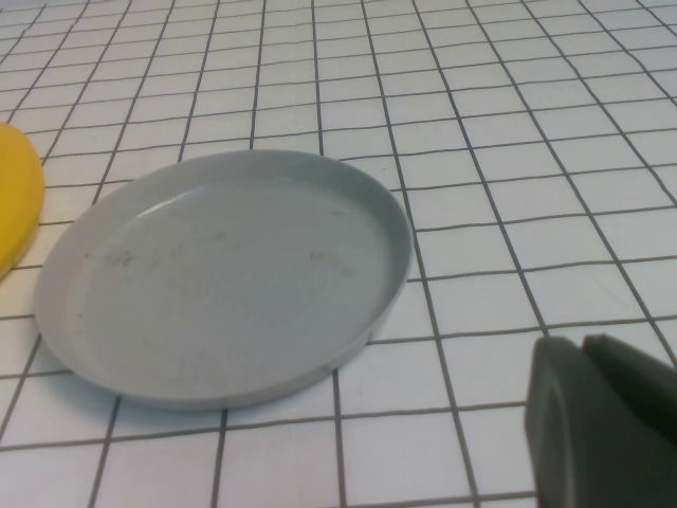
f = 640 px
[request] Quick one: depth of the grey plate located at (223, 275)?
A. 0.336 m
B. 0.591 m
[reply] A.
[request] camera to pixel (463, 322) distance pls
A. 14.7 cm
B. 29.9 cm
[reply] B.
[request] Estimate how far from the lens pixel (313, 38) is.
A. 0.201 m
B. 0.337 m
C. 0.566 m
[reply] C.
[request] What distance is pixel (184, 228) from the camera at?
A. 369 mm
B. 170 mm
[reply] A.
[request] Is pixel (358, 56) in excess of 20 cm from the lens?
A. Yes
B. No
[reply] A.
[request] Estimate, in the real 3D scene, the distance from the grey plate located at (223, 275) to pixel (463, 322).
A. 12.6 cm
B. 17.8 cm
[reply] A.
